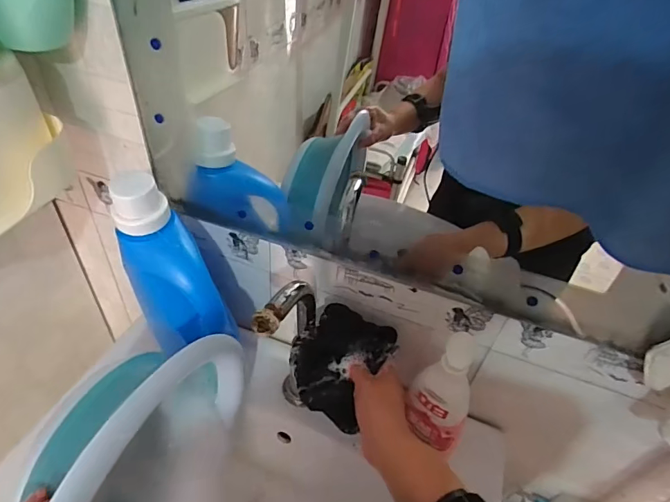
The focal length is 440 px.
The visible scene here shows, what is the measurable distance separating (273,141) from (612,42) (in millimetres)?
1216

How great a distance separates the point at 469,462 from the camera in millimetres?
637

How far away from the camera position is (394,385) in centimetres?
46.8

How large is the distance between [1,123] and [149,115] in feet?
0.453

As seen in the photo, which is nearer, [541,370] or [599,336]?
[599,336]

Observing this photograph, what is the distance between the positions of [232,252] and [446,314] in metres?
0.295

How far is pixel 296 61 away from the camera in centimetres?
134.3

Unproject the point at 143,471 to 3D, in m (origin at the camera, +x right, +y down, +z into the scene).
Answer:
(-0.224, 0.258, 0.518)

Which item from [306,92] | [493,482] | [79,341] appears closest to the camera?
[493,482]

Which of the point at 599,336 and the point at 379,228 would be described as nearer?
the point at 599,336

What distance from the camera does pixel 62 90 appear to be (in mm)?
535

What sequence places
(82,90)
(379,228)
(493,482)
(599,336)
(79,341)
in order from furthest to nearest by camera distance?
(379,228) → (79,341) → (493,482) → (82,90) → (599,336)

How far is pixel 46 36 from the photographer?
418 mm

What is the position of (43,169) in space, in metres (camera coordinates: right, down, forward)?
(-0.294, -0.083, 0.448)

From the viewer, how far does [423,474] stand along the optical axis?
0.396 meters

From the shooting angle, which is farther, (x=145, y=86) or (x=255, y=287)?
(x=255, y=287)

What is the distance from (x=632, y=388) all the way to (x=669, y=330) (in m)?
0.100

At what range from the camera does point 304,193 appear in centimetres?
72.0

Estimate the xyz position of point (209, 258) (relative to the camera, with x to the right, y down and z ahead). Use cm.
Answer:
(-18.0, 1.1, 63.5)

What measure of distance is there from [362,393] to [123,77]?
16.88 inches

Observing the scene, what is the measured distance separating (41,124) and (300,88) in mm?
1034

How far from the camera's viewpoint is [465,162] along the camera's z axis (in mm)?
300

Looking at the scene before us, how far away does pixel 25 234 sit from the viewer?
25.45 inches
